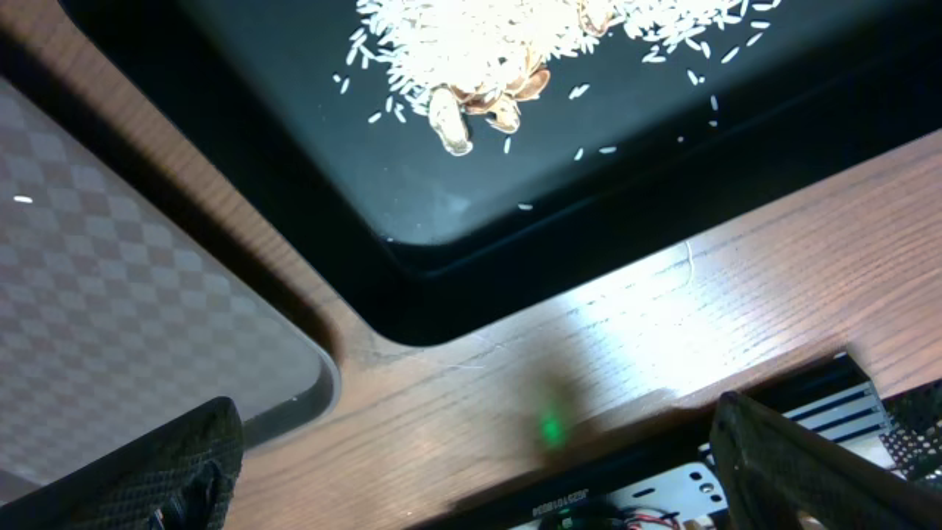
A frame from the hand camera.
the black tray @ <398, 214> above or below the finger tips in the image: above
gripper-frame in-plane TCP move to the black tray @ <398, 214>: 3.2 centimeters left, then 0.1 centimeters up
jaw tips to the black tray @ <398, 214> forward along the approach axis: 13.6 centimeters
